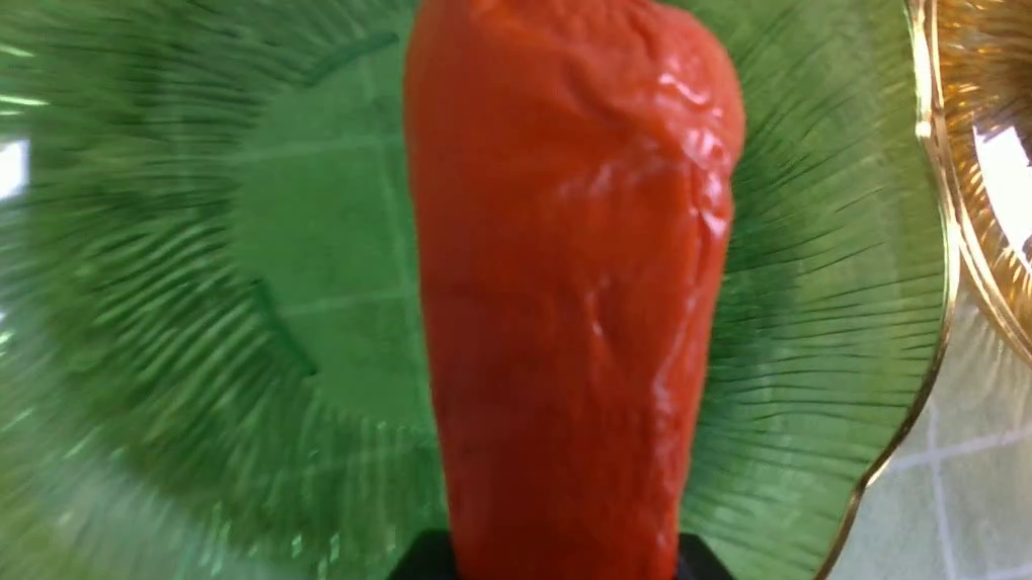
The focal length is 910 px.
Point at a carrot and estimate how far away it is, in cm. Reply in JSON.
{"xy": [576, 303], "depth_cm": 8.1}
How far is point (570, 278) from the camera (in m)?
0.080
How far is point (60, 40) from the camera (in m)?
0.196
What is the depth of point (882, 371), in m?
0.238
